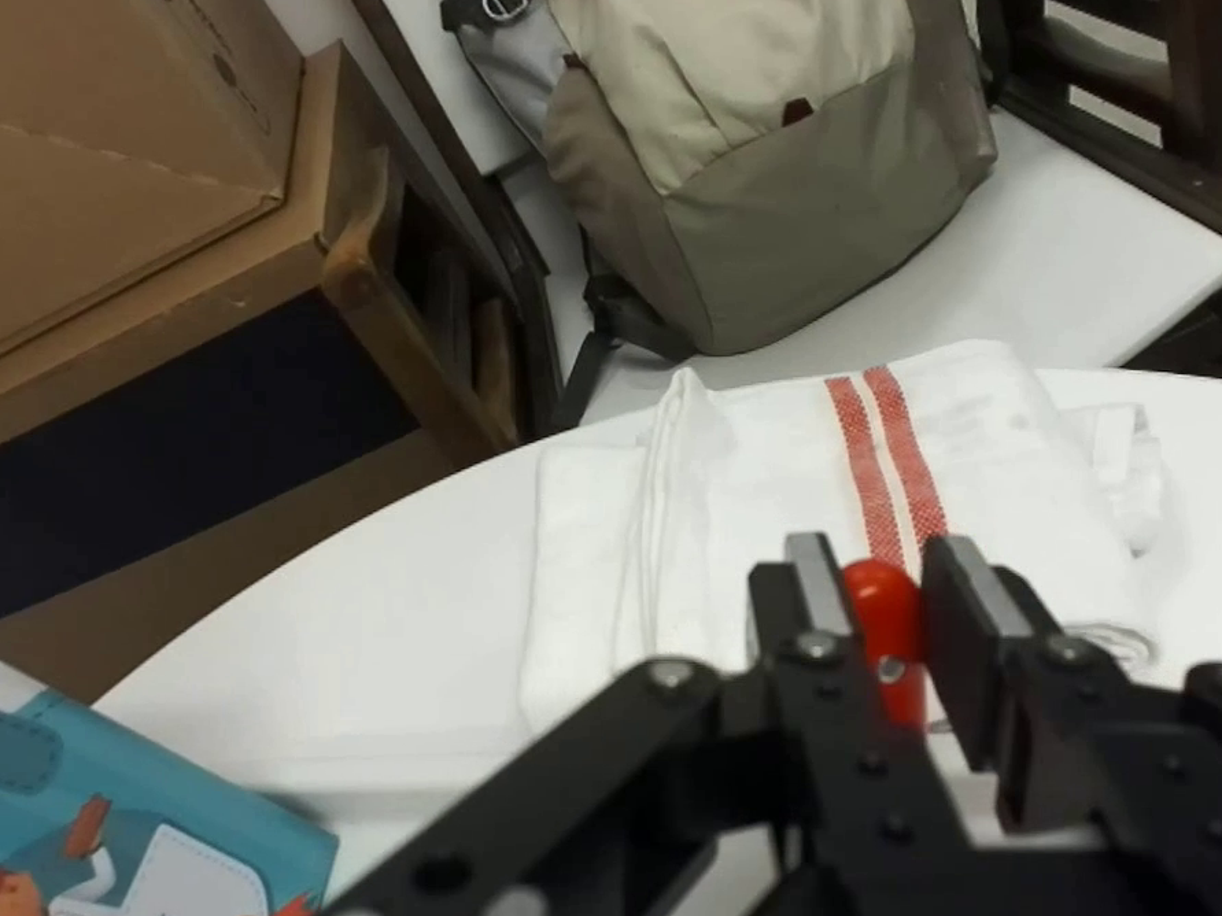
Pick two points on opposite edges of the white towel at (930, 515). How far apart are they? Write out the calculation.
Physical size ≈ 20.4 cm
Edges: (536, 557), (1161, 492)
Size in the image = √((1161 - 536)² + (557 - 492)²) = 628 px
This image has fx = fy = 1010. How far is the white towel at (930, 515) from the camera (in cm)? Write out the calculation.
Distance = focal length · physical size / size in the image = 1010 · 20.4 / 628 = 32.8 cm
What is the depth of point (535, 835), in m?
0.094
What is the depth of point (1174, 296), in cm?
59.6
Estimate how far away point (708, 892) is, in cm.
31.3
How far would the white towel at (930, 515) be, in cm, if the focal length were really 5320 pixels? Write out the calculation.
Distance = focal length · physical size / size in the image = 5320 · 20.4 / 628 = 172.8 cm
